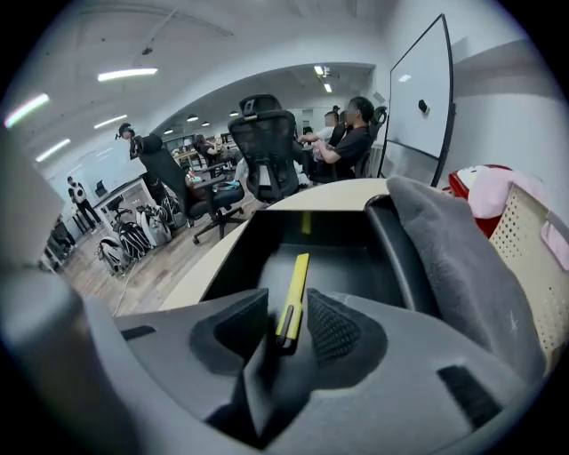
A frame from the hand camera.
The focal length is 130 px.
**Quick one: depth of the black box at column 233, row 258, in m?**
0.113 m

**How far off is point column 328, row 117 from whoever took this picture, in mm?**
1619 mm

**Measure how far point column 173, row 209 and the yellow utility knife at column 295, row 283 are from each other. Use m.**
1.859 m

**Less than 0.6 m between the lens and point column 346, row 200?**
Yes

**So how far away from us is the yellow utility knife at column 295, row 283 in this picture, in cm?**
12.7 cm

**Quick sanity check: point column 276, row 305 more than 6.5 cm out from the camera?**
Yes

